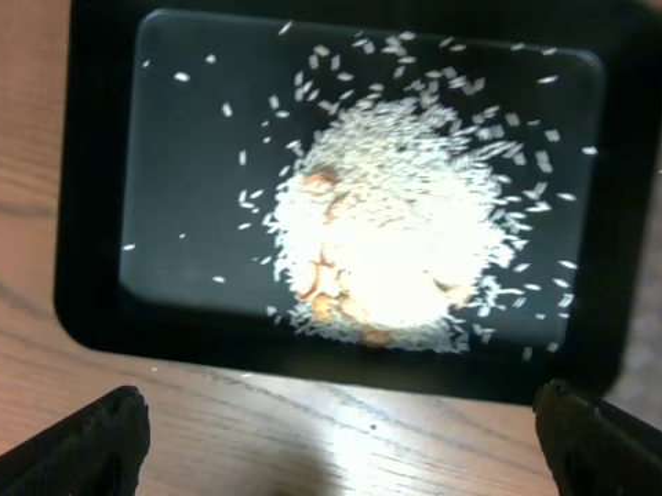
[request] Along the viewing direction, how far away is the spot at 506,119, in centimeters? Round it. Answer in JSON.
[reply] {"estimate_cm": 23}
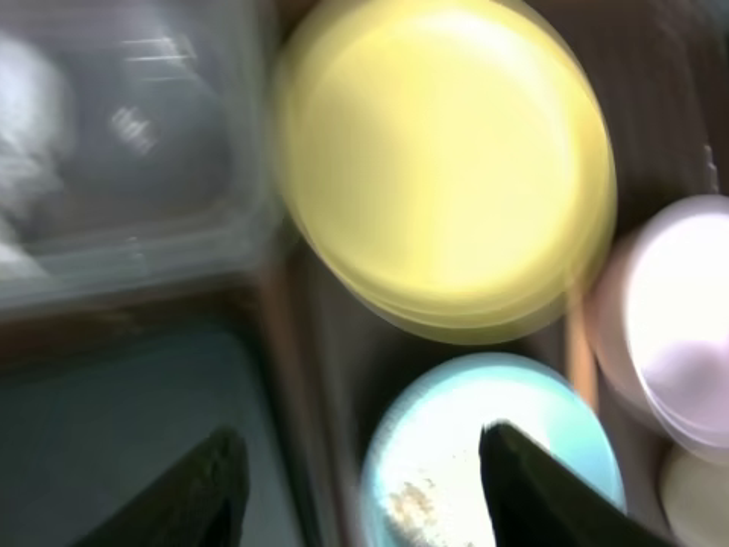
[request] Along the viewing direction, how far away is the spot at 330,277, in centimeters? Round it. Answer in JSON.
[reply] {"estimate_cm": 26}
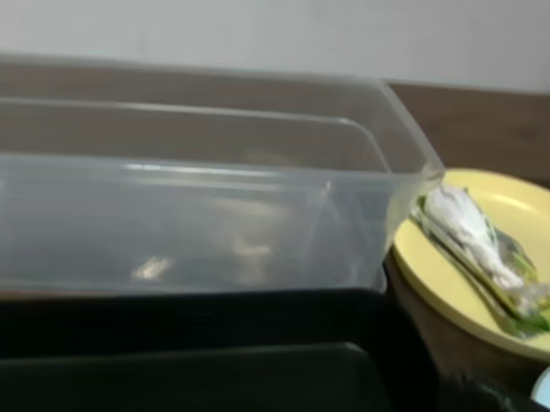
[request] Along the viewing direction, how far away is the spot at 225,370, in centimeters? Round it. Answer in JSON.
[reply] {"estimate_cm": 27}
